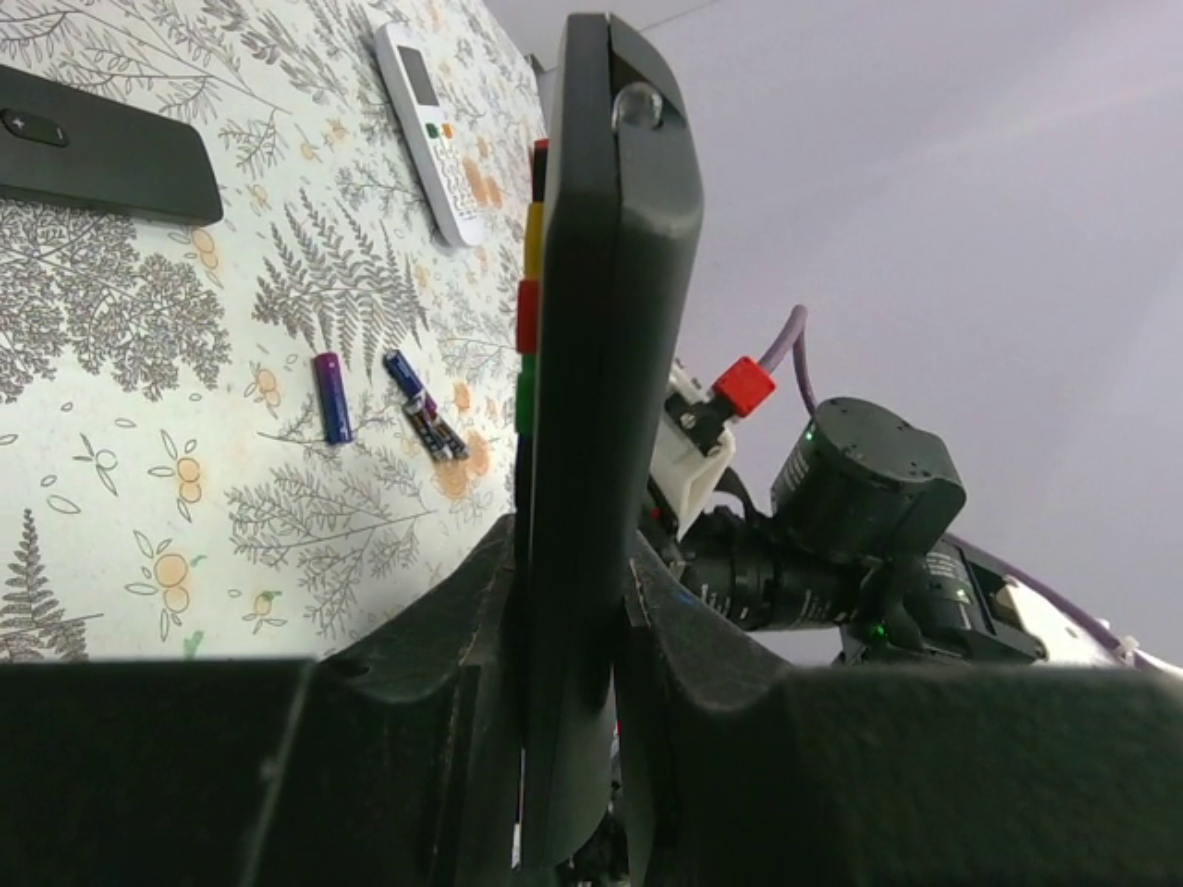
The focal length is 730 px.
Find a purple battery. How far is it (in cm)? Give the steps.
Pixel: (326, 364)
Edge pixels: (324, 353), (340, 442)
Apparent size = √((340 - 324)² + (442 - 353)²) = 90 px
Physical size ≈ 4.2 cm
Distance from the camera = focal length · physical size / apparent size = 730 · 4.2 / 90 = 34.1 cm
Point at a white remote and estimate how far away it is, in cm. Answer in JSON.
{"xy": [429, 130], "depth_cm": 46.6}
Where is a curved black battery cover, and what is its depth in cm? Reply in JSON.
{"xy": [80, 148], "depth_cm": 22.7}
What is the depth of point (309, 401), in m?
0.328
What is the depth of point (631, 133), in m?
0.063
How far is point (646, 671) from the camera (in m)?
0.074
